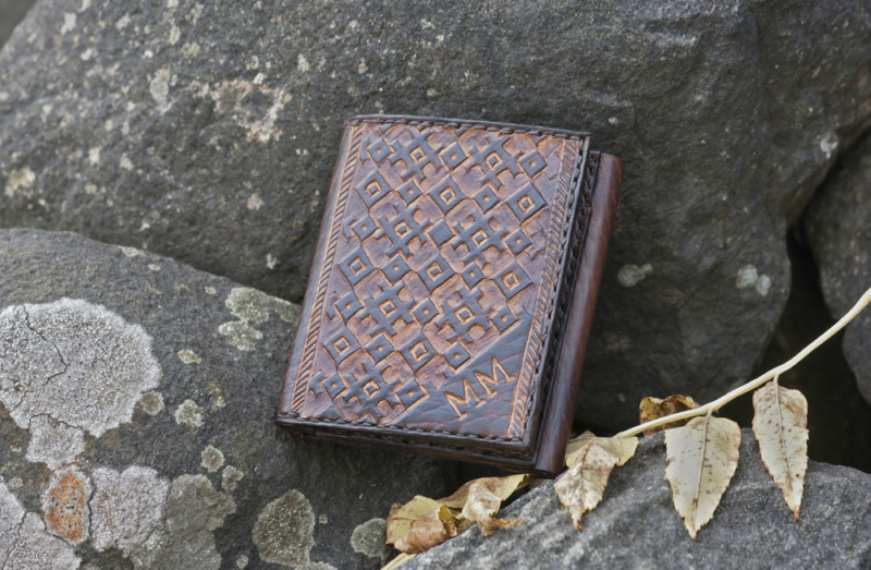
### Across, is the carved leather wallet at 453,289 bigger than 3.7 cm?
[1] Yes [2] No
1

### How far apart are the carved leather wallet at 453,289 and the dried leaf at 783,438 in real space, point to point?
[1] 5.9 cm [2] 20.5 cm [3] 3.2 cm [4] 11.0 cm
4

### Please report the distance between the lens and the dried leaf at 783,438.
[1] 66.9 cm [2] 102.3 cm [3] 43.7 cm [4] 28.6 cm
4

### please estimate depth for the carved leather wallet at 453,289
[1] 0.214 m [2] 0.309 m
2

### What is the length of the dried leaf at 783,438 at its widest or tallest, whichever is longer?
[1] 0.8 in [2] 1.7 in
2

